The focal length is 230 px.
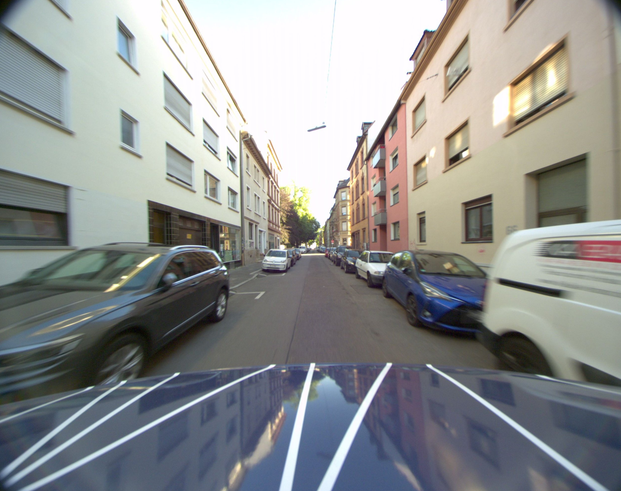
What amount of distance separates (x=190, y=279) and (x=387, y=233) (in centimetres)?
1742

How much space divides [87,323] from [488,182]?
417 inches

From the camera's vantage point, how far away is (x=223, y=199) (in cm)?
1456

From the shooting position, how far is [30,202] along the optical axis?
4751 millimetres

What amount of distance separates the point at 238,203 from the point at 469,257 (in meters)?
15.0

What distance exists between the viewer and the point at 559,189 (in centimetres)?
604

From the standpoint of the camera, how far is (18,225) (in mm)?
4669

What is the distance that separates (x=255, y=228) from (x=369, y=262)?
50.0 feet

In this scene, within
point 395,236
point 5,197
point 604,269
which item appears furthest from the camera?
point 395,236

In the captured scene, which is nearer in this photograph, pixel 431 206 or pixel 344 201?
pixel 431 206

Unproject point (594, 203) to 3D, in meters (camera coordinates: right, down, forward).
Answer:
(6.20, -0.92, 4.89)

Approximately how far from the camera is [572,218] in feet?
18.3

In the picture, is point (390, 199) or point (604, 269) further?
point (390, 199)

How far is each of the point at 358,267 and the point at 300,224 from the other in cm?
5364

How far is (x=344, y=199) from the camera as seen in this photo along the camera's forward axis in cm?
5578

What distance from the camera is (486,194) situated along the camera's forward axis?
7975 millimetres

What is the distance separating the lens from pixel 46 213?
5.01 m

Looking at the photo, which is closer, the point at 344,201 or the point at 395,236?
the point at 395,236

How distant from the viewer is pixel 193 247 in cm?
1124

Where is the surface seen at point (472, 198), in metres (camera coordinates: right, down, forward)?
(6.27, -1.80, 8.73)

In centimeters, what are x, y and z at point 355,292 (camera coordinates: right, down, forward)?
(163, 172, 821)

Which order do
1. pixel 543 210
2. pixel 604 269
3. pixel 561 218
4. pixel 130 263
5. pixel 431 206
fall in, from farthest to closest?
pixel 431 206 > pixel 543 210 > pixel 561 218 > pixel 130 263 > pixel 604 269

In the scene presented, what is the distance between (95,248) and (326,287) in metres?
7.27
